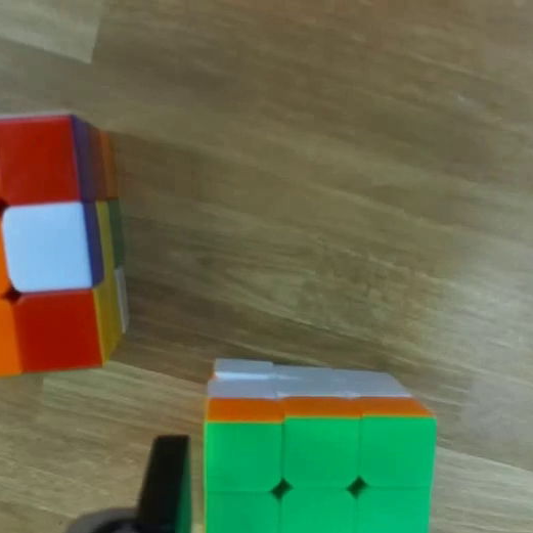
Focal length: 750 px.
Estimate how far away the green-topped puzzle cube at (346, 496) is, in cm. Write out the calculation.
Real size: about 5.5 cm
Edge pixels: (204, 486), (430, 502)
Apparent size = sqrt((430 - 204)^2 + (502 - 486)^2) = 227 px
Distance = focal length * real size / apparent size = 750 * 5.5 / 227 = 18.2 cm
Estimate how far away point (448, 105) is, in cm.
21.6
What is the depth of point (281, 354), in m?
0.234
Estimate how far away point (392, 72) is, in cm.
21.3
